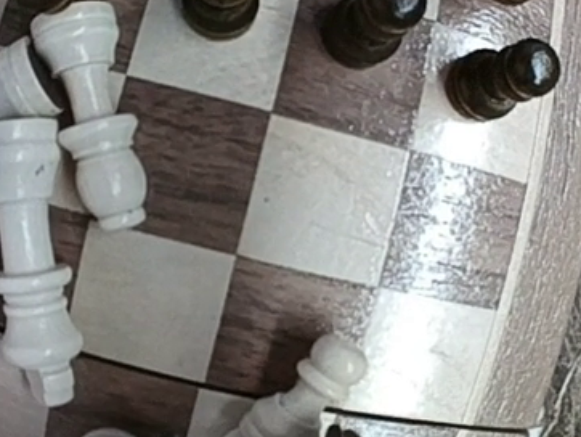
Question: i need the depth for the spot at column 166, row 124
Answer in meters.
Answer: 0.107

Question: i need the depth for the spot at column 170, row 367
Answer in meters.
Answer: 0.111

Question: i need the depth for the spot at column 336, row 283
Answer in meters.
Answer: 0.114

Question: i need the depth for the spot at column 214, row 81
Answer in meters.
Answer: 0.108

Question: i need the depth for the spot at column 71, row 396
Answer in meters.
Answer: 0.098

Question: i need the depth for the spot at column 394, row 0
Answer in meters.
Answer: 0.085

